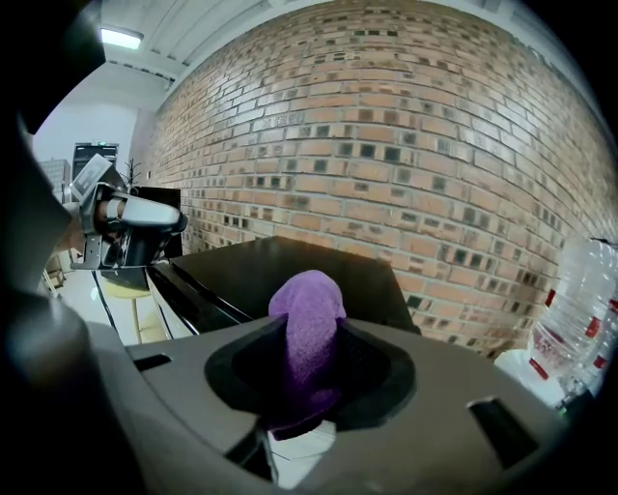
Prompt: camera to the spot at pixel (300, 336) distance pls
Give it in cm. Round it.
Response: 9 cm.

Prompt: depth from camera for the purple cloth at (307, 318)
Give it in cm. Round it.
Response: Somewhere near 9 cm.

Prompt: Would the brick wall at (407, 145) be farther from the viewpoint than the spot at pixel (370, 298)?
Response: Yep

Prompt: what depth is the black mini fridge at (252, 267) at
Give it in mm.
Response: Close to 264 mm.

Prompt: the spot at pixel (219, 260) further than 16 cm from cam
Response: Yep

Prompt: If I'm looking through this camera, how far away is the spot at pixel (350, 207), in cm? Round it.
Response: Estimated at 43 cm.

